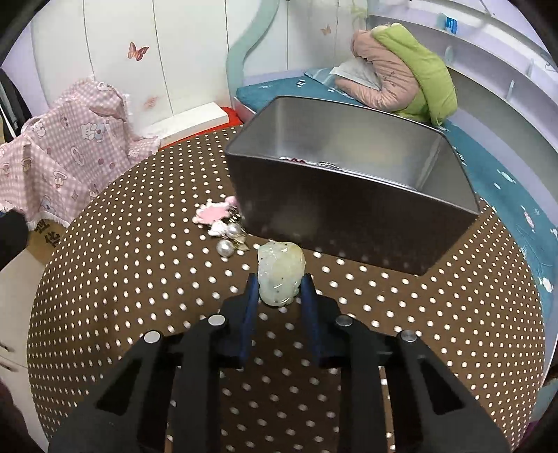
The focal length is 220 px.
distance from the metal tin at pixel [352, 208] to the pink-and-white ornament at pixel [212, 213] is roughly 9.8 cm
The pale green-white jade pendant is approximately 2.8 cm in width.
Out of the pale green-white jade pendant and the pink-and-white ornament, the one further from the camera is the pink-and-white ornament.
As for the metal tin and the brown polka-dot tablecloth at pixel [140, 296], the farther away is the brown polka-dot tablecloth.
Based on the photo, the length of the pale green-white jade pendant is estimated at 3.9 cm.
